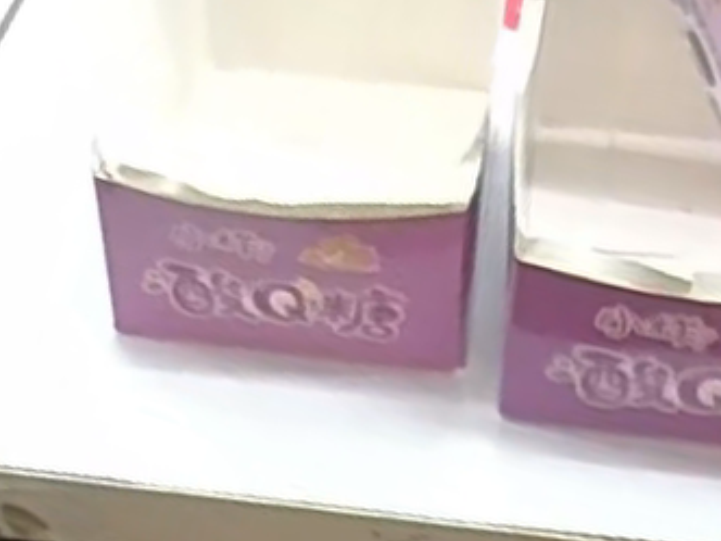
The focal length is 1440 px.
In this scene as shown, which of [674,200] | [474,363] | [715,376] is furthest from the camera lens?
[674,200]

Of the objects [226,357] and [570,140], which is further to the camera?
[570,140]

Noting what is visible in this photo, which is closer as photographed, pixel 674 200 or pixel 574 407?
pixel 574 407

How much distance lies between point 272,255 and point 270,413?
3.9 centimetres

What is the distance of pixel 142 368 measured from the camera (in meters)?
0.335

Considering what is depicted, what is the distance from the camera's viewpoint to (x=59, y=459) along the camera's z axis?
0.317m

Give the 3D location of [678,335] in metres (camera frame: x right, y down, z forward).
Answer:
(0.062, 0.013, 0.286)

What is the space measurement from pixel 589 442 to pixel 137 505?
0.099 metres

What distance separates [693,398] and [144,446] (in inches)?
4.64

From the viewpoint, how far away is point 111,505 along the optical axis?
318 mm

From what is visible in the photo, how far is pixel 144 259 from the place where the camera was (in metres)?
0.319

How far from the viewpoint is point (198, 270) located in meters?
0.317

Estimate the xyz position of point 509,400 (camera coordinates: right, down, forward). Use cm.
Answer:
(3.2, 2.8, 31.6)

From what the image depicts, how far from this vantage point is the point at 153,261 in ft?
1.051

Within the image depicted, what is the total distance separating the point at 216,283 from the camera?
1.044 feet

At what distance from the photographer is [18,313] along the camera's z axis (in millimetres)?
347

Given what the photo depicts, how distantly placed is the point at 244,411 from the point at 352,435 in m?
0.026

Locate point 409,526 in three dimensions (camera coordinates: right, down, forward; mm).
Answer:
(10, 54, 308)

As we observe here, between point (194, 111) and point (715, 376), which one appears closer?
point (715, 376)

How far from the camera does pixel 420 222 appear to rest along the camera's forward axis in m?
0.299

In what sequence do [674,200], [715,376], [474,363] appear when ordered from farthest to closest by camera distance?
[674,200]
[474,363]
[715,376]

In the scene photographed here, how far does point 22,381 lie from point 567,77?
6.49 inches
